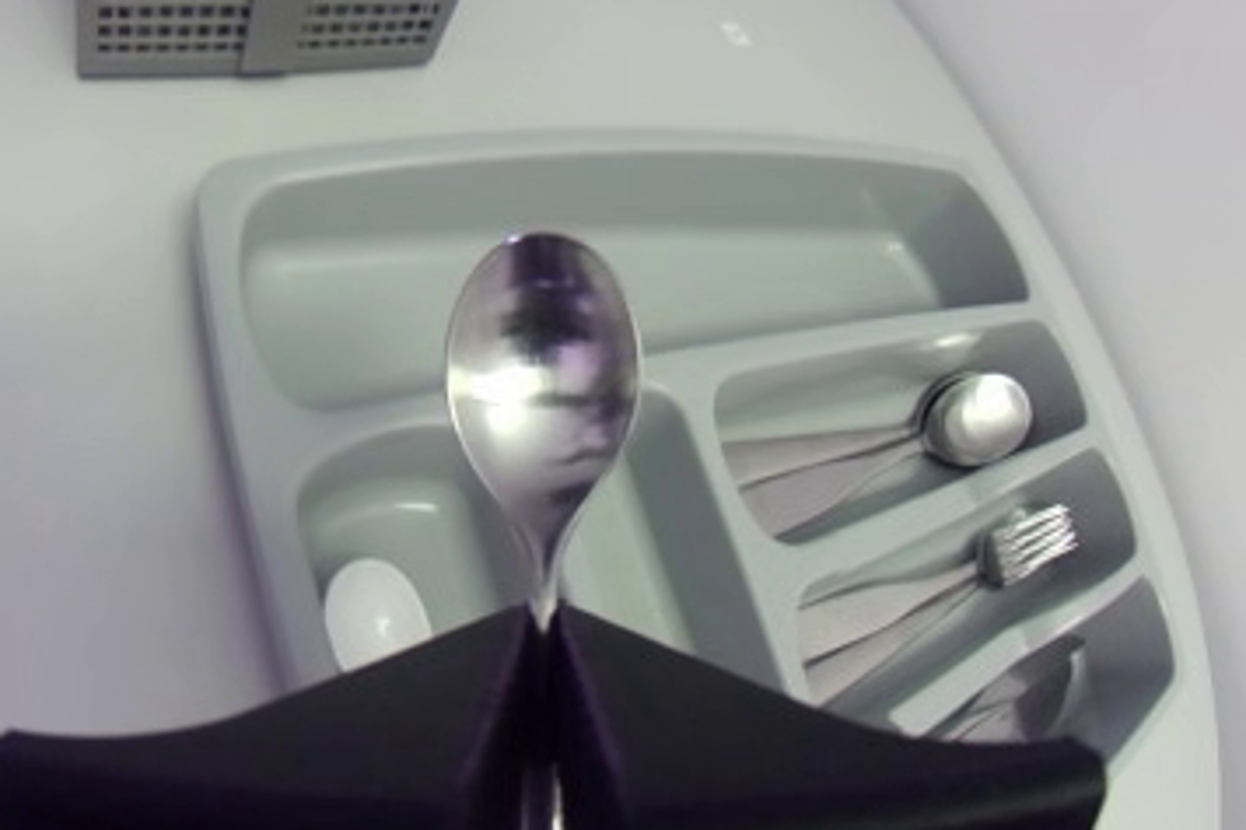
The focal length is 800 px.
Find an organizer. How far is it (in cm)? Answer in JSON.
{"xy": [820, 267], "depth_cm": 35.0}
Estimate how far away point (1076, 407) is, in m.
0.315
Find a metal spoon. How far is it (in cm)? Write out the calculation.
Position in the image: (540, 344)
Endpoints: (457, 424), (628, 435)
Span in pixels = √((628 - 457)² + (435 - 424)²) = 171 px
Real span ≈ 2.5 cm
Distance from the camera = focal length × real span / span in pixels = 800 × 2.5 / 171 = 11.7 cm
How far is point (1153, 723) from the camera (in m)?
0.252
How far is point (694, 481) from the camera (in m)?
0.219
